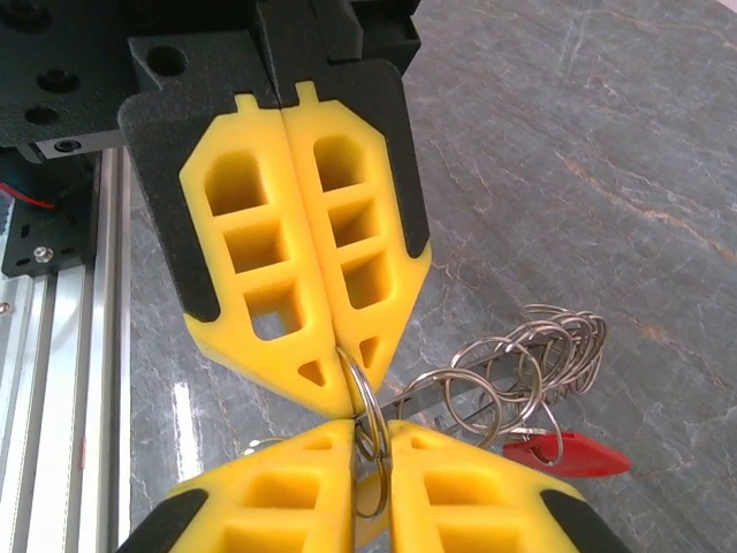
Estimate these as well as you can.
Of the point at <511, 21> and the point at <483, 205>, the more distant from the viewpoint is the point at <511, 21>.
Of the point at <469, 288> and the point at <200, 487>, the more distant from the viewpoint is the point at <469, 288>.
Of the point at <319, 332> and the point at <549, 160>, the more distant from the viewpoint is the point at <549, 160>.
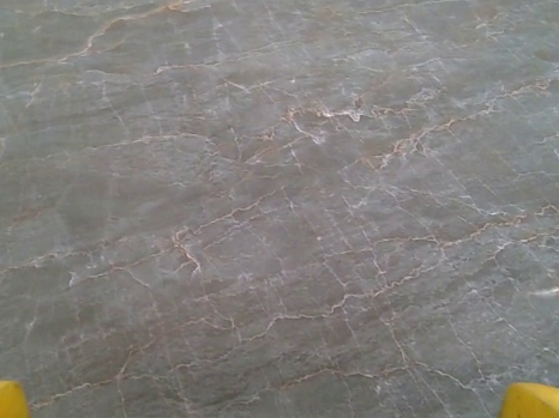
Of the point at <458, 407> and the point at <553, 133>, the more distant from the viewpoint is the point at <553, 133>.
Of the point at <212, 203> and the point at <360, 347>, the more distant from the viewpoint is the point at <212, 203>.
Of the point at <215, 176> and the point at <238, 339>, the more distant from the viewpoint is the point at <215, 176>.
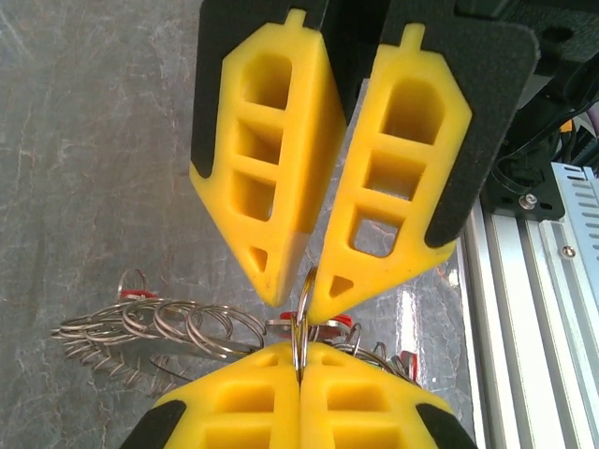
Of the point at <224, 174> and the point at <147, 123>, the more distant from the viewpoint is the point at <147, 123>.
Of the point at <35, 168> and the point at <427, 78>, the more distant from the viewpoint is the point at <35, 168>.
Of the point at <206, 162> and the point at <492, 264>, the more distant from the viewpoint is the point at <492, 264>.
